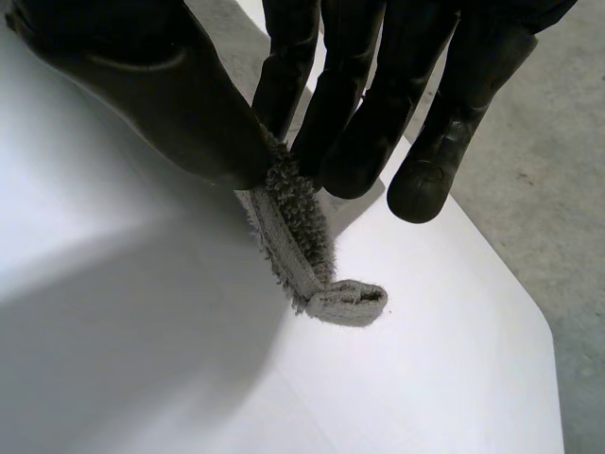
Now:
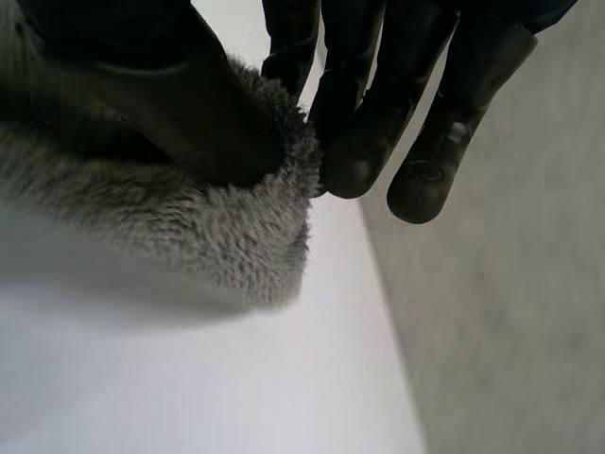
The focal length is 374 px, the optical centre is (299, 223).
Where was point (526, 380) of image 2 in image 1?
[603, 197]
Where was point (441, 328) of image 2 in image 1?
[501, 185]
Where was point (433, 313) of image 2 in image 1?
[487, 175]
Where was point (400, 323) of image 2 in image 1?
[460, 197]
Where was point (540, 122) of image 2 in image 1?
out of view
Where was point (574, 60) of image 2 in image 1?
out of view
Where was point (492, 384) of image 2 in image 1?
[570, 215]
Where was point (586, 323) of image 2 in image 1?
out of view
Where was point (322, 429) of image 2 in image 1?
[403, 274]
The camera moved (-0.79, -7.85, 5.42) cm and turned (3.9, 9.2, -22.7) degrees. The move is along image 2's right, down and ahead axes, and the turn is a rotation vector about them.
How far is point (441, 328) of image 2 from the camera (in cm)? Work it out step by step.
Same point in image 1: (501, 185)
Lens distortion: small
Corrected for the turn = (501, 185) rotated by (-3.9, -9.2, 22.7) degrees = (425, 276)
Parallax in y = 276 - 328 = -52 px
Pixels from centre = 276 - 223 = 53 px
Depth = (focal length × move down - pixels from centre × move ahead) / parallax = (374 × (-7.85) - 53 × 5.42) / (-52) = (-2935.9 - 287.26) / (-52) = -3223.16 / (-52) = 62.0 cm
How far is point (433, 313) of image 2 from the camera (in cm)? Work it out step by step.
Same point in image 1: (487, 175)
Lens distortion: small
Corrected for the turn = (487, 175) rotated by (-3.9, -9.2, 22.7) degrees = (417, 262)
Parallax in y = 262 - 313 = -51 px
Pixels from centre = 262 - 223 = 39 px
Depth = (focal length × move down - pixels from centre × move ahead) / parallax = (374 × (-7.85) - 39 × 5.42) / (-51) = (-2935.9 - 211.38) / (-51) = -3147.28 / (-51) = 61.7 cm
